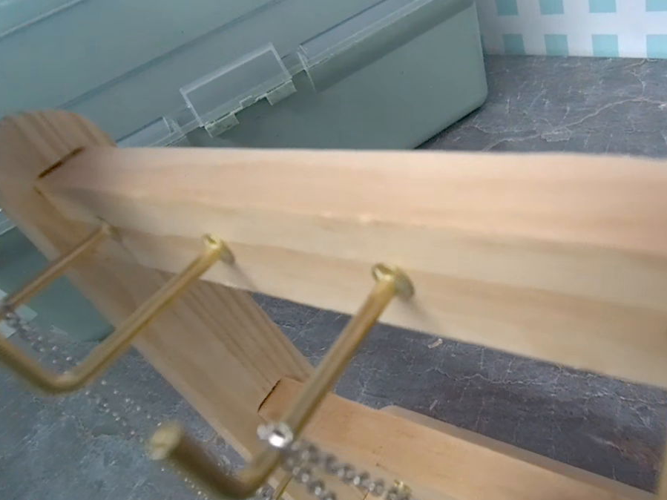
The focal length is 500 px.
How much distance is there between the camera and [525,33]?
551 millimetres

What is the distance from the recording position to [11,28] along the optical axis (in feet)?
1.21

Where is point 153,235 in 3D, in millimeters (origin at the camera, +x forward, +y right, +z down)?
(126, -37, -3)

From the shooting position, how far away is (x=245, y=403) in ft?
0.60

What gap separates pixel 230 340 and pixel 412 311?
106 millimetres

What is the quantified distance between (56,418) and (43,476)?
0.158ft

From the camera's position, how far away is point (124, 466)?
13.52 inches

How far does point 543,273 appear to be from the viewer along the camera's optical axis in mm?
58

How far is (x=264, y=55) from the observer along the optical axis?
380mm

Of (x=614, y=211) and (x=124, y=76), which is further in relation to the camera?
(x=124, y=76)

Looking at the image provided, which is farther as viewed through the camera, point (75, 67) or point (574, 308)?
point (75, 67)

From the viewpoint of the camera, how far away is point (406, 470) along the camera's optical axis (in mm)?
147

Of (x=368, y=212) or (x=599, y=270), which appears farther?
(x=368, y=212)

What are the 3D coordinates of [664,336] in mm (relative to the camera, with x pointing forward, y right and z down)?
(52, 39, 10)

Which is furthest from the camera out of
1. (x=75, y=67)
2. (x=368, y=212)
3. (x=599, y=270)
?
(x=75, y=67)

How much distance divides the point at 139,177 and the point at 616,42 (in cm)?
51.1

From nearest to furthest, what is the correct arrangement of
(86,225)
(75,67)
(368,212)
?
(368,212), (86,225), (75,67)

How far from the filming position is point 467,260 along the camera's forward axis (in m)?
0.07

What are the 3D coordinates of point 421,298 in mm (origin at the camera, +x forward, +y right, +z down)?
(75, 14, 7)

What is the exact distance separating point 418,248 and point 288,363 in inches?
5.12

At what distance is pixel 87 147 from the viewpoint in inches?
5.86

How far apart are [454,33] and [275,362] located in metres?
0.33
